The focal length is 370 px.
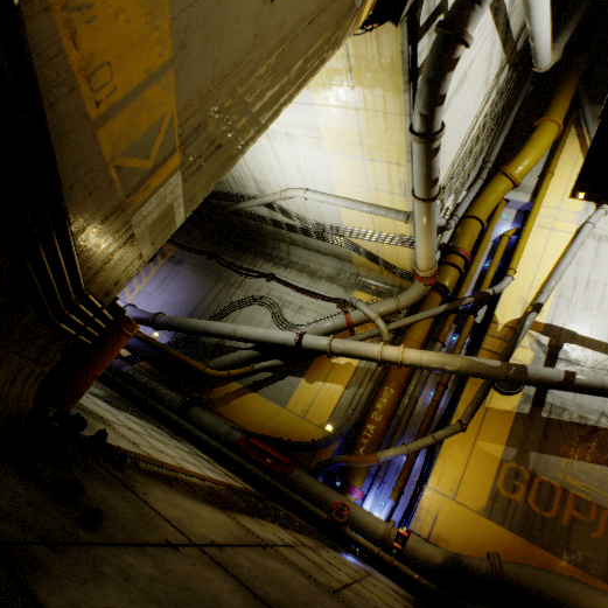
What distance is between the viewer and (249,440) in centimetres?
944

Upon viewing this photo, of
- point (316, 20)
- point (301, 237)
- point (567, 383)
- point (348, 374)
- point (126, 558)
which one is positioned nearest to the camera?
point (126, 558)

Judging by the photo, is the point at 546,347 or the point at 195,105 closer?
the point at 195,105

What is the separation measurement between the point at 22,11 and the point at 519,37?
1534 centimetres

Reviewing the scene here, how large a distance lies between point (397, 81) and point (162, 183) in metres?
5.79

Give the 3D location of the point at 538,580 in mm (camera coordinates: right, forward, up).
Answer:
(4269, 6526, -5029)

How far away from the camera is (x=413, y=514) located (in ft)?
29.5

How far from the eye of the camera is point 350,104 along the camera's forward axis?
7629mm

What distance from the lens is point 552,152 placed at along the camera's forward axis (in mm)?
13526

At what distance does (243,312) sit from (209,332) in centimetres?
184

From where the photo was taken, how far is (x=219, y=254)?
49.8 feet

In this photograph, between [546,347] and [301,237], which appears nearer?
[546,347]

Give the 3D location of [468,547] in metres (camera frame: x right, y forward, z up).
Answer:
(3.64, 8.03, -5.39)

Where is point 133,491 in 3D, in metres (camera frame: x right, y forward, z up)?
(-1.30, 2.96, -1.44)

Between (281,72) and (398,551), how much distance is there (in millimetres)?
8039

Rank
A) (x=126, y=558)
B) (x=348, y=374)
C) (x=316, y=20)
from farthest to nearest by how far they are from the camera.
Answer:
1. (x=348, y=374)
2. (x=316, y=20)
3. (x=126, y=558)

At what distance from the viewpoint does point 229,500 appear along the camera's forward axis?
195 inches

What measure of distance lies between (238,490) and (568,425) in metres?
7.94

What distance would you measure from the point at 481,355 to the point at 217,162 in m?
9.33

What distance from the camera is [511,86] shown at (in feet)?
44.1

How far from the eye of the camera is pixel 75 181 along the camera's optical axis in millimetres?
1860

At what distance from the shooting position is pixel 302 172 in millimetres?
10175

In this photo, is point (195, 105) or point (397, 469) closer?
point (195, 105)
